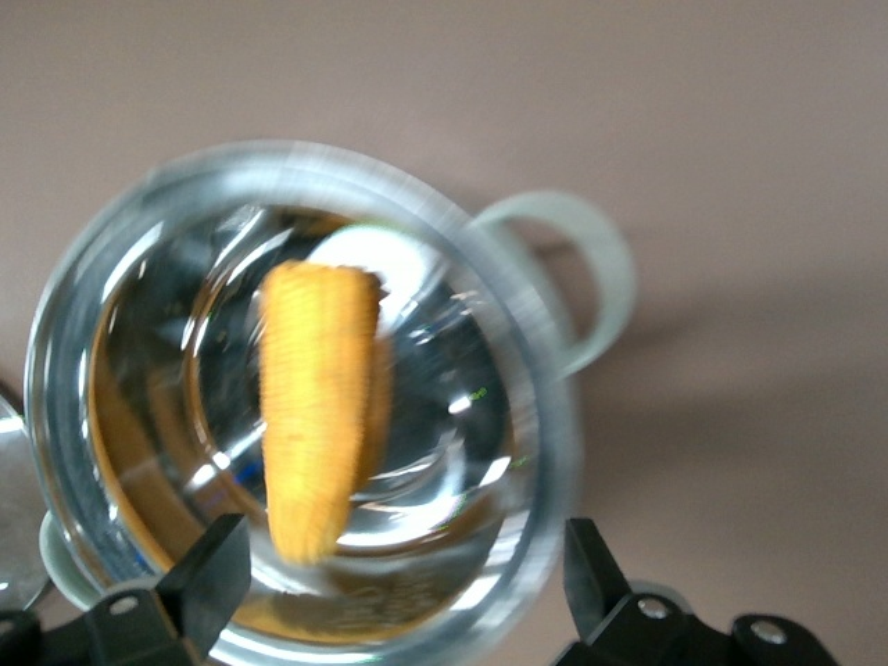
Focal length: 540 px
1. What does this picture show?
A robot gripper's view from above of a shiny metal pot with pale handles and a yellow ear of corn inside, on a plain brownish surface.
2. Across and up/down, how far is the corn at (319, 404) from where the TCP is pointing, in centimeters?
Getting the TCP in line with the corn at (319, 404) takes 4.5 cm to the left and 2.0 cm up.
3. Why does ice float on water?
Ice is less dense than liquid water.
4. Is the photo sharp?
No, it's noticeably blurred by motion.
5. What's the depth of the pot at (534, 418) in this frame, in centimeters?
The depth at the pot at (534, 418) is 21.4 cm.
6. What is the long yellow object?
An ear of corn
